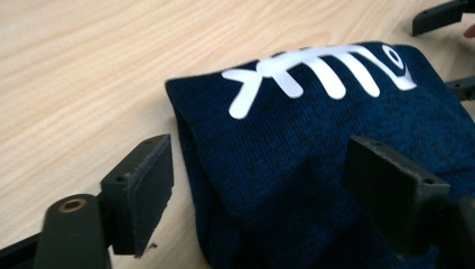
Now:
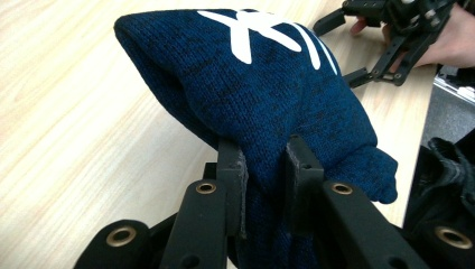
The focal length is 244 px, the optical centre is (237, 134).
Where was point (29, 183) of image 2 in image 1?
out of view
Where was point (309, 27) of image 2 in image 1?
[401, 23]
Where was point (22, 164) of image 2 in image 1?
out of view
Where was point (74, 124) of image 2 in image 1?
[61, 54]
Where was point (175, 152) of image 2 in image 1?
hidden
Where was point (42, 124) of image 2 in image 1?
[13, 42]
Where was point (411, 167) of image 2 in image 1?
out of view
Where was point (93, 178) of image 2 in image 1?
[59, 134]
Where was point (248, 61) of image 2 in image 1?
moved
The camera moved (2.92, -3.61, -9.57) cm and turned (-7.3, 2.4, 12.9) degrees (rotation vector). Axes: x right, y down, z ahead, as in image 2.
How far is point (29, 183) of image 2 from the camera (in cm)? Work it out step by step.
In image 1: out of view, so can't triangulate
Estimated depth ≈ 22.5 cm
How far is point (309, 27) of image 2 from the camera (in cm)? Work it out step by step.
In image 1: (401, 23)
Lens distortion: small
Without the rotation = (401, 23) rotated by (7.3, -2.4, -12.9) degrees = (365, -49)
Disparity in y = -49 - 27 = -76 px
Pixels from centre = -49 - 134 = -183 px
Depth = (focal length * move down - pixels from centre * move ahead) / disparity = (244 * (-3.61) - (-183) * (-9.57)) / (-76) = (-880.84 - 1751.31) / (-76) = -2632.15 / (-76) = 34.6 cm
